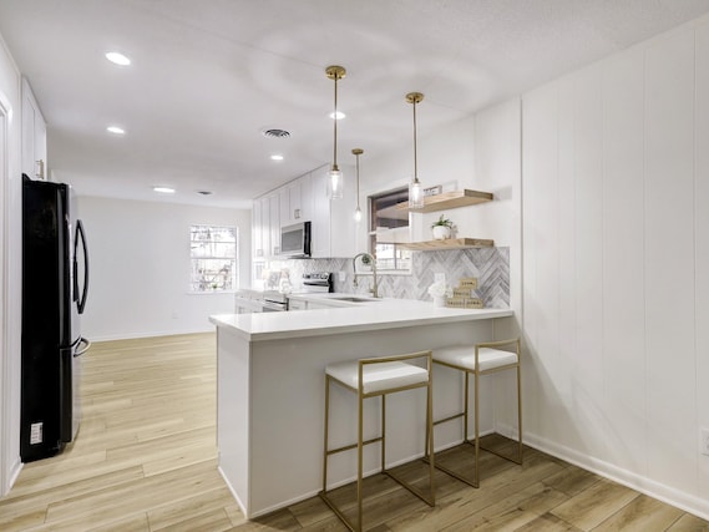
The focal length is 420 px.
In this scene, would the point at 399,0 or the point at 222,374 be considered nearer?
the point at 399,0

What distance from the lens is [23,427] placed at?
2463 mm

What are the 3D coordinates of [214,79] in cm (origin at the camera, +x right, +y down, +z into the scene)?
(-85, -114, 252)

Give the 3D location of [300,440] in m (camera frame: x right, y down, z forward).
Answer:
(-0.27, 0.87, 2.07)

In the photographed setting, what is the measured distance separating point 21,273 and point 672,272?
3.50m

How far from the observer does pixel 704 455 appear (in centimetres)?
195

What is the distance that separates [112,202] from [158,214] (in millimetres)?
707

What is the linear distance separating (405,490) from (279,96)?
98.7 inches

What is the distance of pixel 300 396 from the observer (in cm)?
207

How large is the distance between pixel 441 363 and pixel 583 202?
1.25m

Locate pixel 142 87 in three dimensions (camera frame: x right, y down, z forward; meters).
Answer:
(-1.34, -1.13, 2.62)

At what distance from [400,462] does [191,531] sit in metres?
1.17

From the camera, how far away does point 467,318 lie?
2.61 metres

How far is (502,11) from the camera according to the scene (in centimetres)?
189

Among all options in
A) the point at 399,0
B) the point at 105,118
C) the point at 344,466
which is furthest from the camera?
the point at 105,118

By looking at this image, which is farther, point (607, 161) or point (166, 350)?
point (166, 350)

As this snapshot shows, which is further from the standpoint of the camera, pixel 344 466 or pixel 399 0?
pixel 344 466

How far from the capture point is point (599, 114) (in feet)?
7.73

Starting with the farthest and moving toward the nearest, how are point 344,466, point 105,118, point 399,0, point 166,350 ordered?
point 166,350
point 105,118
point 344,466
point 399,0

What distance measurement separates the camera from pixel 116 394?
383cm

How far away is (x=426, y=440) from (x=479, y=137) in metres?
2.16

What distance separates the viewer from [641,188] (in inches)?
85.6

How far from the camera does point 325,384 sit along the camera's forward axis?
2134 millimetres
